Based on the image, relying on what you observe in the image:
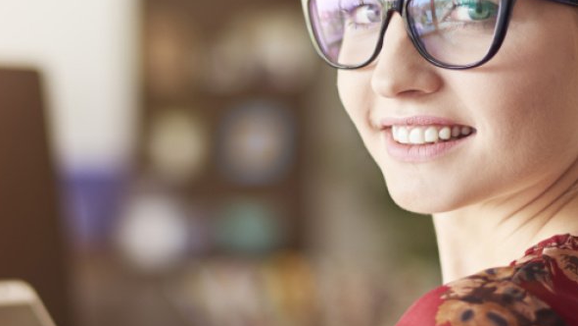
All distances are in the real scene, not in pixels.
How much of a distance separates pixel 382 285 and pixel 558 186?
396cm

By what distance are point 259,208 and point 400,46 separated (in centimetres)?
594

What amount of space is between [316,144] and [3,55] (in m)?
1.81

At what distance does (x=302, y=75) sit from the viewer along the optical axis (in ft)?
22.2

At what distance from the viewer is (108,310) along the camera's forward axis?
6023mm

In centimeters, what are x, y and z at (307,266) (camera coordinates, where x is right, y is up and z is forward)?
(9, -54, 636)

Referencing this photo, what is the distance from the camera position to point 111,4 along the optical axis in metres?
6.66

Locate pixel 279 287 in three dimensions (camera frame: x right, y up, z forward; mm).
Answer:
(-39, -528, 5159)

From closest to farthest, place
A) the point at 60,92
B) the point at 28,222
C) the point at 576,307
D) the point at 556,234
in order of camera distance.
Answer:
the point at 576,307 → the point at 556,234 → the point at 28,222 → the point at 60,92

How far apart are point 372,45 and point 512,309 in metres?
0.25

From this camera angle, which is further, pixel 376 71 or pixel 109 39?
pixel 109 39

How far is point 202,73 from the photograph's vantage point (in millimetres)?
6633

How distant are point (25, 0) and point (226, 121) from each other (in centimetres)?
128

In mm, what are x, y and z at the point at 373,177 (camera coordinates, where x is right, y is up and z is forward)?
(444, -77, 6478)

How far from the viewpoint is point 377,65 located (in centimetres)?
85

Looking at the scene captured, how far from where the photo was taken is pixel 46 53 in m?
6.61

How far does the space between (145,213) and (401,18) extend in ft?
19.1

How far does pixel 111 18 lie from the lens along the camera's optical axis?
262 inches

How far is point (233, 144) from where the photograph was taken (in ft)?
22.0

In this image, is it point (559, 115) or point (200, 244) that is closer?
point (559, 115)

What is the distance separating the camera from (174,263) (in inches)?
257

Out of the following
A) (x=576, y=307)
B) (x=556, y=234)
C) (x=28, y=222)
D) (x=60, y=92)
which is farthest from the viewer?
(x=60, y=92)
